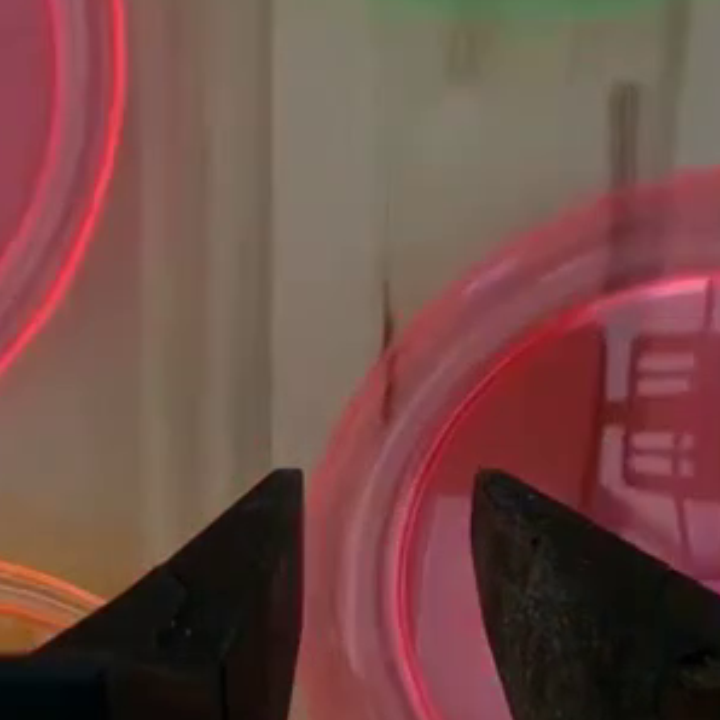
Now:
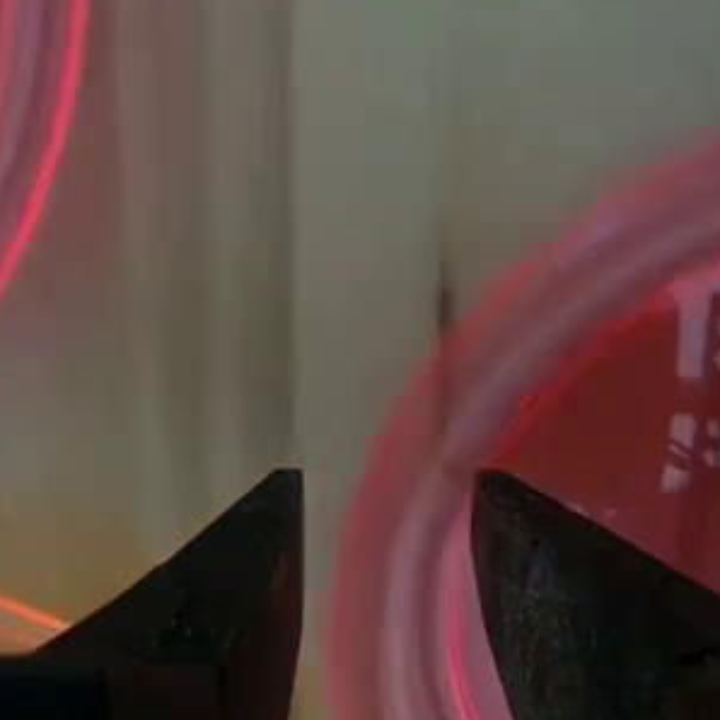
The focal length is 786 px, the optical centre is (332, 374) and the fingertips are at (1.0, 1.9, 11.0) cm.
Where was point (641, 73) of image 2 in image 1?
[527, 158]
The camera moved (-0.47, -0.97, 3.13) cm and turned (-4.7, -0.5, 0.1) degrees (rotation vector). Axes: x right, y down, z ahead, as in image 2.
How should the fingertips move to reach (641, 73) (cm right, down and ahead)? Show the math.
In image 1: (527, 158)
Lens distortion: small
Corrected for the turn = (527, 158) rotated by (4.7, 0.5, -0.1) degrees = (539, 86)
Shift in x = 539 - 641 = -102 px
Pixels from centre = 539 - 332 = 207 px
Depth = (focal length * move right - pixels from centre * move ahead) / shift = (786 * (-0.47) - 207 * 3.13) / (-102) = (-369.42 - 647.91) / (-102) = -1017.33 / (-102) = 10.0 cm
Right of the camera = (x - centre x) * depth / focal length = (641 - 332) * 10.0 / 786 = 3.9 cm
Down from the camera = (y - centre y) * depth / focal length = (73 - 374) * 10.0 / 786 = -3.8 cm
From the fingertips = (right, down, depth) - fingertips = (3.9, -3.8, 10.0) - (1.0, 1.9, 11.0) = (2.9, -5.7, -1.0) cm
Between the fingers? no
